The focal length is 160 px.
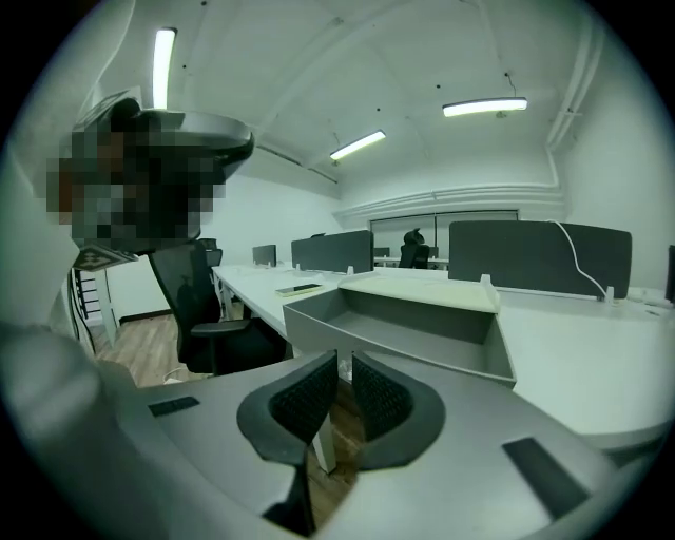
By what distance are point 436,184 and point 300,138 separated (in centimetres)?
308.9

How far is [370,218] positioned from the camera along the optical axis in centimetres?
443.2

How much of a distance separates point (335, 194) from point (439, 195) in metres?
2.894

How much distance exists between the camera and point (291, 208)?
11.475ft

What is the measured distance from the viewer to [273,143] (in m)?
2.942

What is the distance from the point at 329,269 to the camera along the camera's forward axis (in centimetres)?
104.6

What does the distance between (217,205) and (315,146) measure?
250.6 centimetres

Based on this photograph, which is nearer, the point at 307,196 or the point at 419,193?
the point at 419,193

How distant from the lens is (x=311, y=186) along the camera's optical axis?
387.7 cm

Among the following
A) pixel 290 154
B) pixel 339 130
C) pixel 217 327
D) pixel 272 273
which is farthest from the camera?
pixel 290 154

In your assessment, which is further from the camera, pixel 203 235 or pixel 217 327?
pixel 203 235

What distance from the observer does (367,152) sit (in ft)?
10.674

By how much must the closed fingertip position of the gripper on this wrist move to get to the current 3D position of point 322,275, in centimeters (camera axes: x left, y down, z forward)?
(9.9, -2.9, 79.8)

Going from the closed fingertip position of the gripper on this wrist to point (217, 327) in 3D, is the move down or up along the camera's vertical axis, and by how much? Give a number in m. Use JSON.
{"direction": "down", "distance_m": 0.153}

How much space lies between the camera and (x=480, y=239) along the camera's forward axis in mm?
456

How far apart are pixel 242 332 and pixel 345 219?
15.259ft

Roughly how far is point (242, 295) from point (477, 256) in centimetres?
85.9

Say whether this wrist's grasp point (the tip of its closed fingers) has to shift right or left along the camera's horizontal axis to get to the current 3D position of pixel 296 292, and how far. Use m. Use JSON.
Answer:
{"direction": "left", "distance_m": 0.132}

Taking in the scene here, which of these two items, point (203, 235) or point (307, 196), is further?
point (307, 196)

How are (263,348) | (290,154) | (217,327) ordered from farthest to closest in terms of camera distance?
(290,154)
(263,348)
(217,327)

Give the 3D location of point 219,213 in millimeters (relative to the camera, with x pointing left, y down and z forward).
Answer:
(2228, -1074, 2434)

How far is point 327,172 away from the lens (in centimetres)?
419.7

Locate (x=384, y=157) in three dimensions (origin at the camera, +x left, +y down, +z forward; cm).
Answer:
(-107.4, -281.1, 336.7)

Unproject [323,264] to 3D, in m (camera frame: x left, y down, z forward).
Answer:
(0.120, -0.051, 1.086)

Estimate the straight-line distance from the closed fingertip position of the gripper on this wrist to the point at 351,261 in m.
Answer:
0.807

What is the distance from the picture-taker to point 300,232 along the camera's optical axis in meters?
3.688

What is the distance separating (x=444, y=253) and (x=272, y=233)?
3.815 metres
